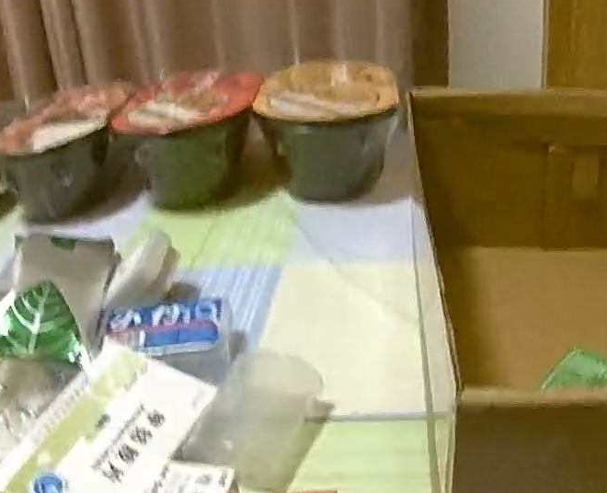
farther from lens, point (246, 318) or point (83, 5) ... Point (83, 5).
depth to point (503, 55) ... 93 centimeters.
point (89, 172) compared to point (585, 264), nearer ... Point (585, 264).
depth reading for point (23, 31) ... 149 centimeters.
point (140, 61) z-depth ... 161 centimeters.
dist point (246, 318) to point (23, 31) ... 132 centimeters.
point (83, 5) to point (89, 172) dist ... 103 centimeters.
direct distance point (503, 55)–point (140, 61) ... 97 centimeters.
